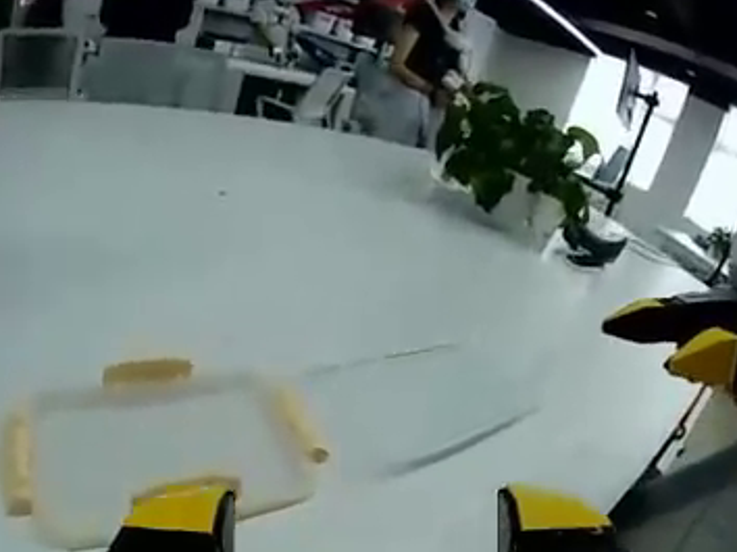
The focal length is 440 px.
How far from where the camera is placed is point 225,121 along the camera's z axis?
1.032 m

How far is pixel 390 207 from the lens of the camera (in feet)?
2.602

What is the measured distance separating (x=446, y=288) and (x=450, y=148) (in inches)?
16.63

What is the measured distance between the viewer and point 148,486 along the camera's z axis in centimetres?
20.9

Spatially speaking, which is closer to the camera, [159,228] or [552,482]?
[552,482]

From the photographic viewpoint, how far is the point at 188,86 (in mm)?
1321

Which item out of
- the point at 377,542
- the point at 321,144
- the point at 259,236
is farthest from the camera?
the point at 321,144

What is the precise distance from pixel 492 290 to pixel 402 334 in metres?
0.228

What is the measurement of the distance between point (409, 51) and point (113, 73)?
114.9 centimetres

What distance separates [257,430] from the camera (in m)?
0.277

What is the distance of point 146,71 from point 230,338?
1.304 meters

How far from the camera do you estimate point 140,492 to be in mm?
204

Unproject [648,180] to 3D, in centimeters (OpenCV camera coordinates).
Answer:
(379.7, -133.2, 503.8)

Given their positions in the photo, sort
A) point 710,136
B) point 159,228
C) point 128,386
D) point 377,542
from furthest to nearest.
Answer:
point 710,136 → point 159,228 → point 128,386 → point 377,542

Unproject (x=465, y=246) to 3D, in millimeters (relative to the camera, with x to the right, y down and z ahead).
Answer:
(163, -50, 735)

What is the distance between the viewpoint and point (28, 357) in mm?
246

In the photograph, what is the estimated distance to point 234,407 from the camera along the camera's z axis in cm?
28.8

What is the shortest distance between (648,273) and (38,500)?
1.421 m

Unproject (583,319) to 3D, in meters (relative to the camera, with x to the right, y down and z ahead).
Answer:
(0.339, 0.068, 0.635)

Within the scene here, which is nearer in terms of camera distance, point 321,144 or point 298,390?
point 298,390

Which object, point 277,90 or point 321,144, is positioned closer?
point 321,144

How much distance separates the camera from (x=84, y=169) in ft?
1.781

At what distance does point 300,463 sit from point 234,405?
63 millimetres
